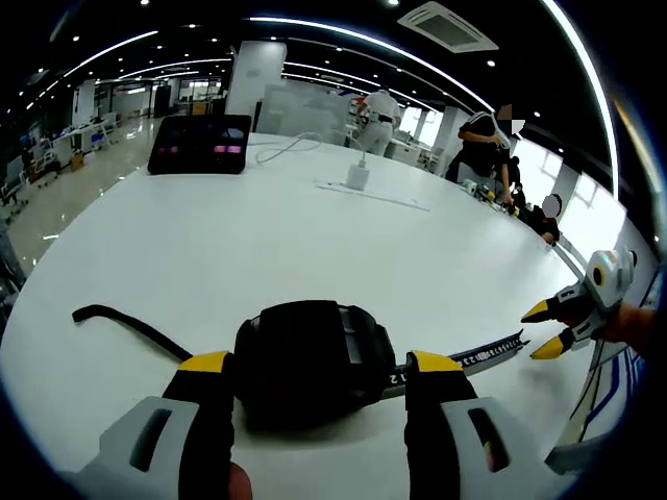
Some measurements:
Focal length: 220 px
How far into the scene is the spot at pixel (327, 66), counting from the camera?
=> 13.7 feet
How far into the scene is the spot at pixel (272, 76), counting from the camera?
=> 9.6 feet
How far into the scene is the spot at pixel (480, 102), counting from the camera?
=> 10.6 feet
How far into the scene is the spot at pixel (142, 286), counting from the camera?
=> 0.5 feet
How far into the scene is the spot at pixel (205, 89), counting from the camera?
=> 11.5 feet
How far into the scene is the spot at pixel (266, 183), counting from the camera?
=> 1.3 feet
What's the z-distance of the spot at pixel (442, 152) from the camera?
=> 15.1 feet
